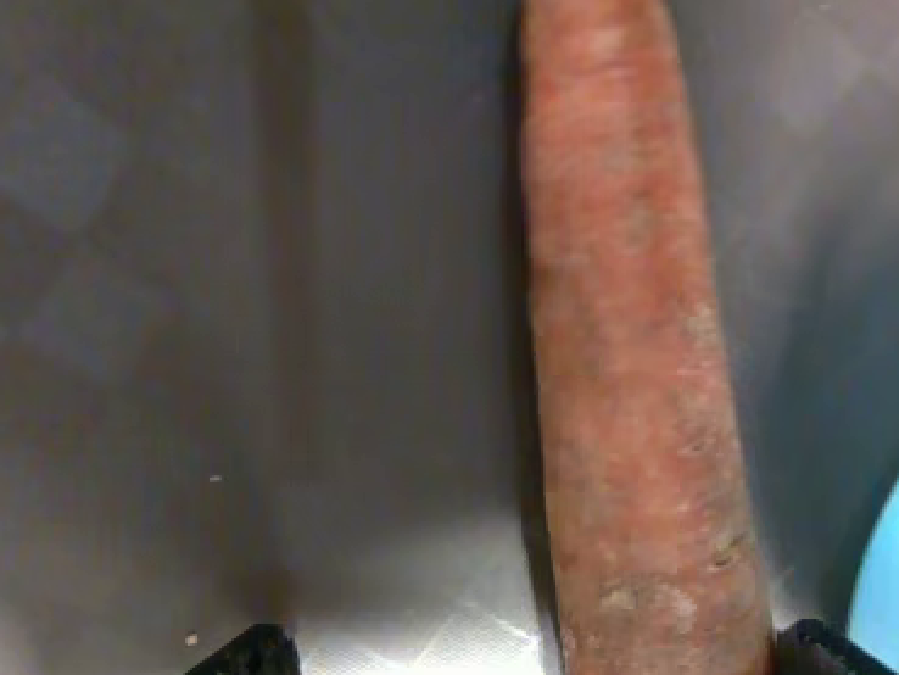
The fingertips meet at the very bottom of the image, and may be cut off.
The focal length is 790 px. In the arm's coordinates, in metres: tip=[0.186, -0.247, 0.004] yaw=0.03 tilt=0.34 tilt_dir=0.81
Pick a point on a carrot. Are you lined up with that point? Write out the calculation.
Carrot: at (659, 571)
Going straight down, the gripper lands at: (498, 615)
Error right in the image ≈ 0.014 m
Error up in the image ≈ 0.014 m
Image right, in the arm's axes = (cos(yaw), sin(yaw)) = (cos(0.03), sin(0.03)) = (1.000, 0.030)
Image up, in the arm's axes = (-sin(yaw), cos(yaw)) = (-0.030, 1.000)
Move = error right · image right + error up · image up = 0.014 · (1.000, 0.030) + 0.014 · (-0.030, 1.000) = (0.014, 0.014) m
Goal = tip + move = (0.186, -0.247) + (0.014, 0.014) = (0.200, -0.233) m
Distance to move = √(0.014² + 0.014²) = 0.01980 m
Lined up (within 0.02 m)? 0.01980 < 0.02, so yes
